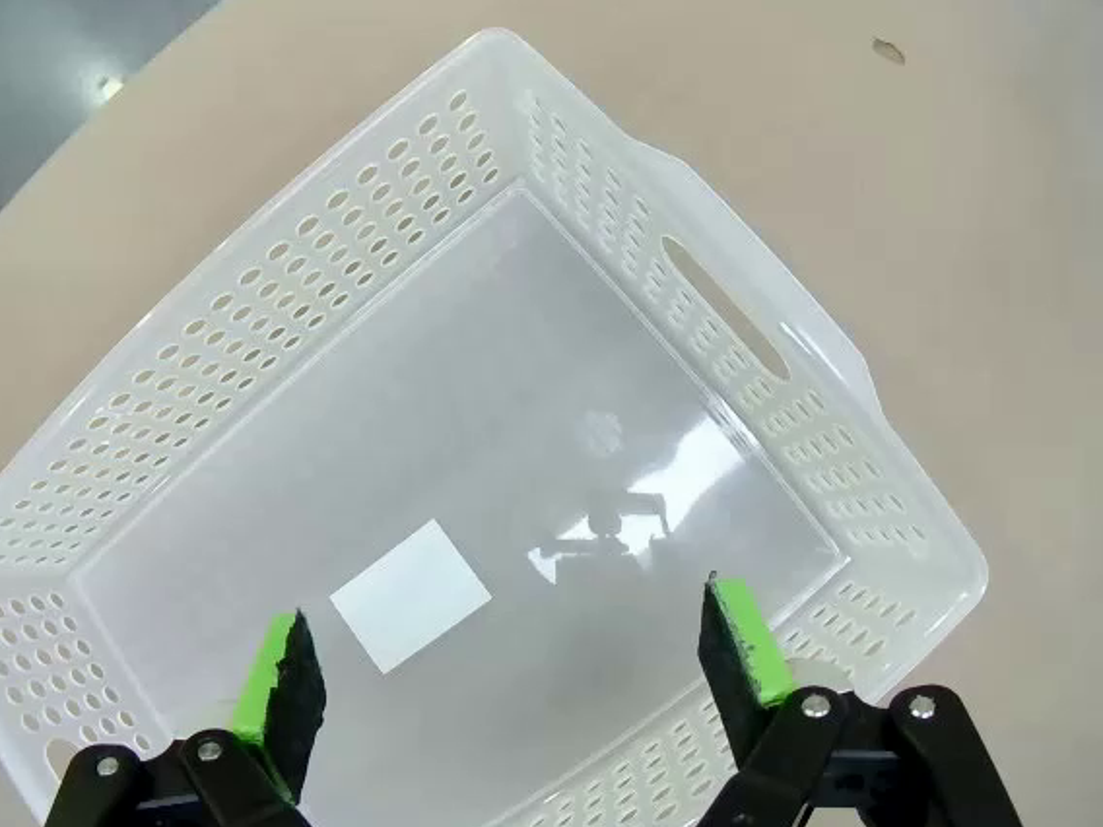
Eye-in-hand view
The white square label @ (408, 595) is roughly 35 millimetres across.
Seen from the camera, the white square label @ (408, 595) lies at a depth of 245 millimetres.
